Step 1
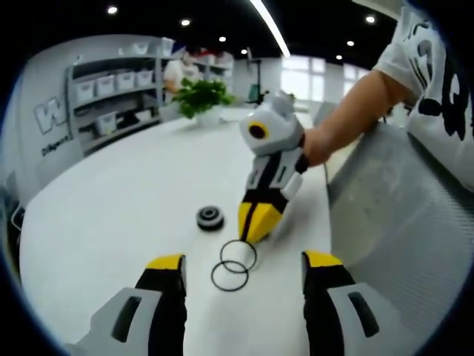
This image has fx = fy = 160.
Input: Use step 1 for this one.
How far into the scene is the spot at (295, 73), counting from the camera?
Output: 142.4 inches
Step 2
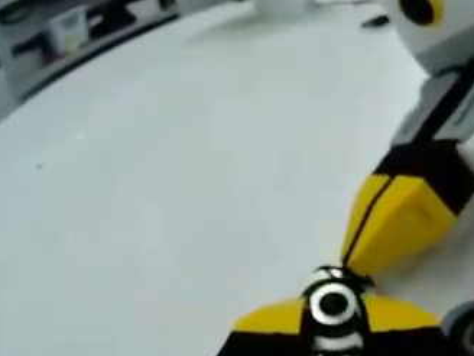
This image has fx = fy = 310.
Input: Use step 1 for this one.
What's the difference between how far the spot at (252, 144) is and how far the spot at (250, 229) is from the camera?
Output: 1.9 inches
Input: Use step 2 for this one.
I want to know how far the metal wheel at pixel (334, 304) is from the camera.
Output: 4.8 inches
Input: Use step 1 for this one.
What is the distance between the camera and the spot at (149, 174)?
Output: 15.1 inches
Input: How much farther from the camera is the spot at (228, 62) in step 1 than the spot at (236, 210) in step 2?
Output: 132.0 inches
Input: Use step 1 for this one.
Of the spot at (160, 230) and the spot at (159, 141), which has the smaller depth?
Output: the spot at (160, 230)
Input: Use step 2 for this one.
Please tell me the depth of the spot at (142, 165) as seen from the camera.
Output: 11.2 inches
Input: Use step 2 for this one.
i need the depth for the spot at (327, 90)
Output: 12.4 inches
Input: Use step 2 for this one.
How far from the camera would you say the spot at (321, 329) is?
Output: 4.5 inches
